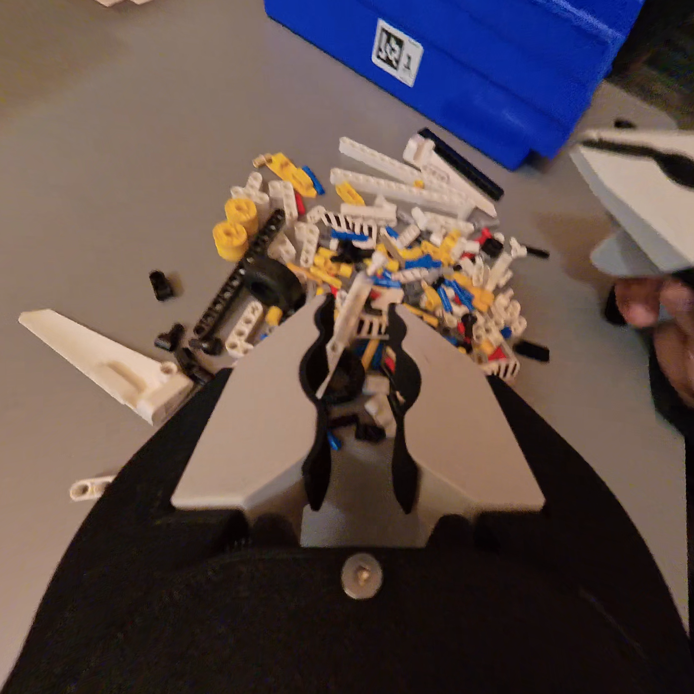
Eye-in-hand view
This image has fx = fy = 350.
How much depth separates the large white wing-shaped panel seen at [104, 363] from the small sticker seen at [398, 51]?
Just about 9.4 cm.
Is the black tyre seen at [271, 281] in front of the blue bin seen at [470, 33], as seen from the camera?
Yes.
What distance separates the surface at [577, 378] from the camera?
Depth: 22.2 cm.
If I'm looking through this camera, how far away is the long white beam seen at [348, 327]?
Looks like 19.5 cm.
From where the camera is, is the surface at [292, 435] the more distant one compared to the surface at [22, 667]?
Yes.
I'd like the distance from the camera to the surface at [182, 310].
Its depth is about 19.5 cm.
